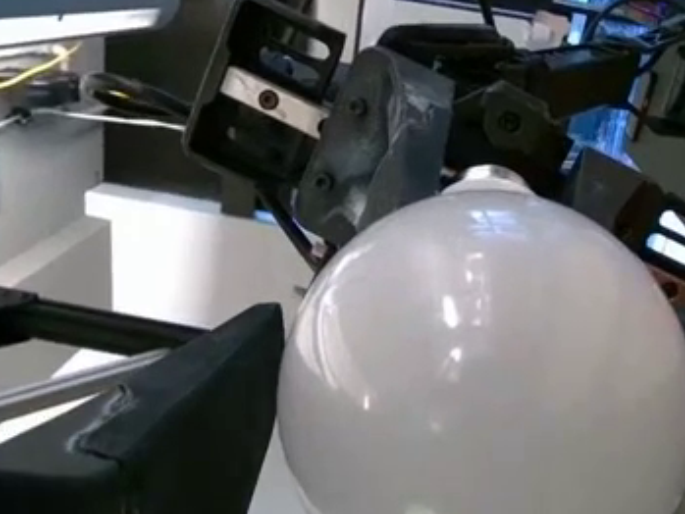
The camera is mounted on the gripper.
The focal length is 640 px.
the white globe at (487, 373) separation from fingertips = 3.2 cm
